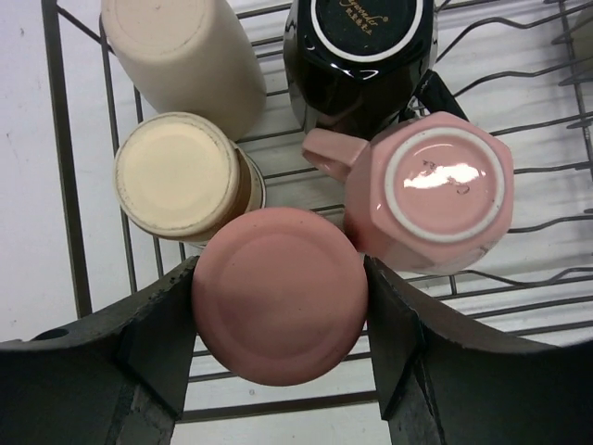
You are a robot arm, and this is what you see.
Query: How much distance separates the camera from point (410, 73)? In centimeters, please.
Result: Roughly 16.5 centimeters
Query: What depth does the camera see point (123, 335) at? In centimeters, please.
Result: Roughly 8.8 centimeters
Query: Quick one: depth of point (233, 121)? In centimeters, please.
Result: Roughly 22.1 centimeters
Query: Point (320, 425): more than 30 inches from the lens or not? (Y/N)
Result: N
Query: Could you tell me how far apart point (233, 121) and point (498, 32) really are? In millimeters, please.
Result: Roughly 223 millimeters
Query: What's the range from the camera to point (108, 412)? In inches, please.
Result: Roughly 3.3 inches
